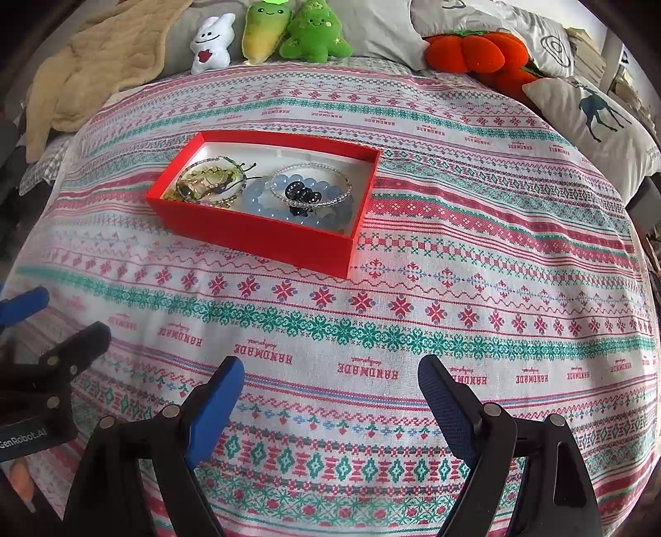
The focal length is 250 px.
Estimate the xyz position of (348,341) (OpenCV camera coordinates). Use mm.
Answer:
(12, 35, 172)

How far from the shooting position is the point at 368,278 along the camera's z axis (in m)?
0.20

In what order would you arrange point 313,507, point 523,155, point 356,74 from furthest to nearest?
point 356,74
point 523,155
point 313,507

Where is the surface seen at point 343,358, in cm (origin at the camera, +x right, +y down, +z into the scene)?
(0.8, 4.6, 16.7)

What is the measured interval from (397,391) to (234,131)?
0.26 m

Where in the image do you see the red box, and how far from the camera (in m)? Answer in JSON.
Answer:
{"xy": [264, 235], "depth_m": 0.171}

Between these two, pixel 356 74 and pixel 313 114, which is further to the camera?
pixel 356 74

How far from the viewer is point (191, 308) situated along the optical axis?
0.592ft

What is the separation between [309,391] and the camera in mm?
157

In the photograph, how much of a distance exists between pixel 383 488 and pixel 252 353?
128 mm

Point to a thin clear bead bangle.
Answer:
(343, 181)

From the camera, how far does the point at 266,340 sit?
0.17 m

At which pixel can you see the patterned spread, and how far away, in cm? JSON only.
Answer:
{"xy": [454, 289], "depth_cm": 19.0}

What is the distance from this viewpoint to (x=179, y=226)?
7.63 inches

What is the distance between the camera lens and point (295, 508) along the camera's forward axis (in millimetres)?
112

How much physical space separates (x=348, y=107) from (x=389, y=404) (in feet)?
1.19

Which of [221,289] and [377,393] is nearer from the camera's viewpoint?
[377,393]

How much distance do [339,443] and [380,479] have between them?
0.04 meters

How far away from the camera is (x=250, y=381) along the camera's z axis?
15.7 cm

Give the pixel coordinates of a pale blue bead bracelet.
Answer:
(264, 206)

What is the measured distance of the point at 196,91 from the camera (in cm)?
30.4
